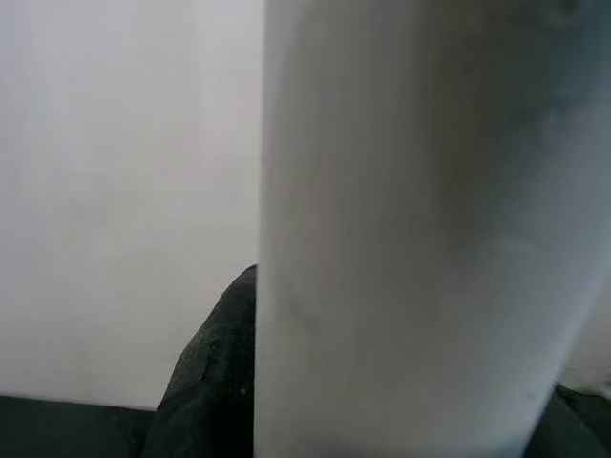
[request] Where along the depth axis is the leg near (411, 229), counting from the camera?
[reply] approximately 58 mm
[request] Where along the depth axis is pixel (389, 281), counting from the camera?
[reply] approximately 60 mm
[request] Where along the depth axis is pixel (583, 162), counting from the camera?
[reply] approximately 68 mm
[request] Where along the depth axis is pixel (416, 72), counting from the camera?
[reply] approximately 52 mm
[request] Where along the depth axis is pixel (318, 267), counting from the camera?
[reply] approximately 61 mm
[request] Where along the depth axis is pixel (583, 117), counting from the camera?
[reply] approximately 62 mm
